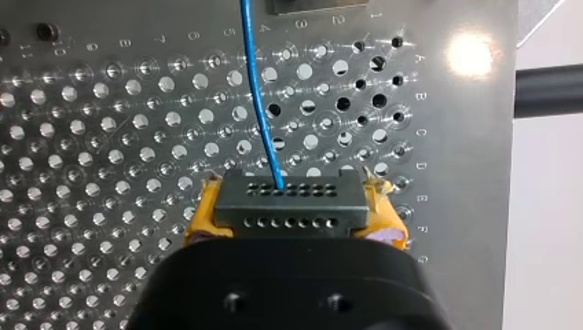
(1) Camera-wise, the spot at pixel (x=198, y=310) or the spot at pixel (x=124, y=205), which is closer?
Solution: The spot at pixel (x=198, y=310)
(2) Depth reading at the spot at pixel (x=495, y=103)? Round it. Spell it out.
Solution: Twenty-three centimetres
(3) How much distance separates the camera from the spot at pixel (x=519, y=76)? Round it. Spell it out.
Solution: Twenty-five centimetres
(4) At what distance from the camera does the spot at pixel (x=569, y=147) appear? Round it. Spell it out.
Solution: Twenty-six centimetres
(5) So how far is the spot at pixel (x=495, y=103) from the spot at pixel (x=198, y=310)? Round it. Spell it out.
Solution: Twenty-one centimetres
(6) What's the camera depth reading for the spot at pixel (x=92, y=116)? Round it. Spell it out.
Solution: Twenty-five centimetres
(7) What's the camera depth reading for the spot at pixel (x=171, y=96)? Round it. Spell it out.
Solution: Twenty-four centimetres
